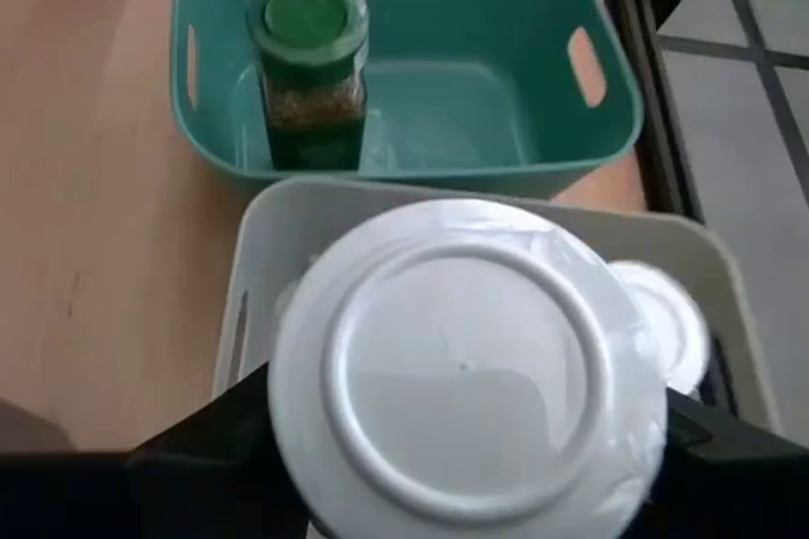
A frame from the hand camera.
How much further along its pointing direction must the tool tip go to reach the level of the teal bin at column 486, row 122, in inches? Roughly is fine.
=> 9 in
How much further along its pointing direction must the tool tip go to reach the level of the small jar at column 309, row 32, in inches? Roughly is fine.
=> 4 in
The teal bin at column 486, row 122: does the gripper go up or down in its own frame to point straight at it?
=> Up
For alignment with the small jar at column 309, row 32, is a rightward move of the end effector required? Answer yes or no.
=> No
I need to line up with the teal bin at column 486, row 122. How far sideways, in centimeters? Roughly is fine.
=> Right 6 cm
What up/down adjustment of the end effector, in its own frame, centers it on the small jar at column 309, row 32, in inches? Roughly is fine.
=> Up 3 in
